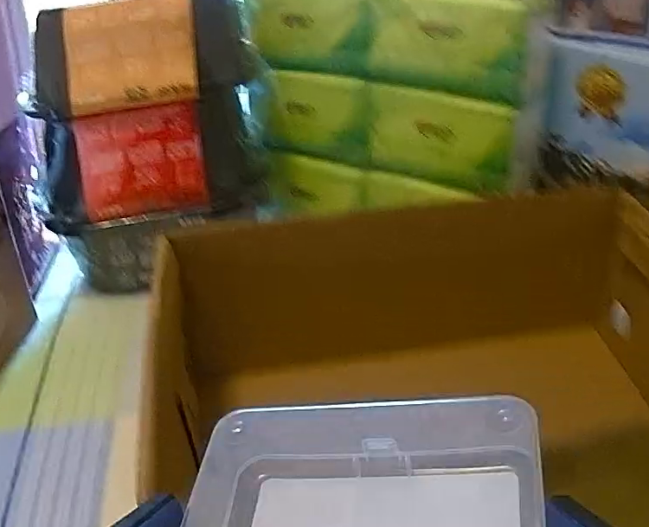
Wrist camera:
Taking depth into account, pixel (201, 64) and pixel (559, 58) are 31.7 centimeters apart.
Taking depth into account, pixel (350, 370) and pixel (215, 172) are 19.6 centimeters apart.
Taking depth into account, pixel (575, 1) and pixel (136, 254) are 46.5 centimeters apart.
